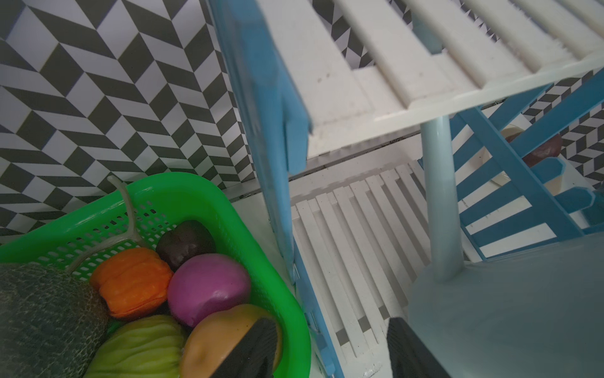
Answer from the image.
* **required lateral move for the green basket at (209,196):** left
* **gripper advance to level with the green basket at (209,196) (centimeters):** 15.4
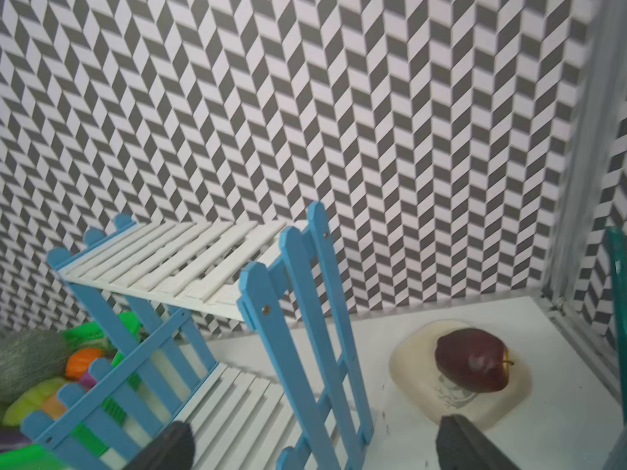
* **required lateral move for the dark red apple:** right
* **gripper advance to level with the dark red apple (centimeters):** 19.9
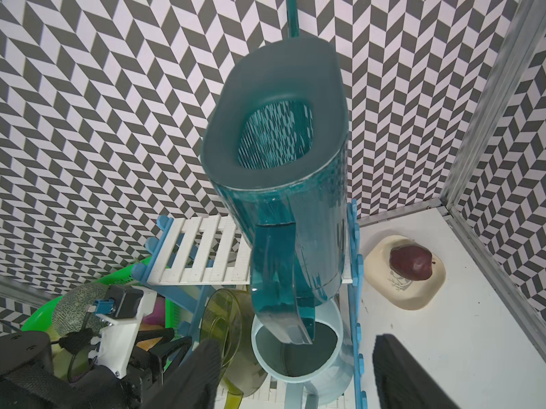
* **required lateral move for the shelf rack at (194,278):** left
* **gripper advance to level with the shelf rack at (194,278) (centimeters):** 16.2
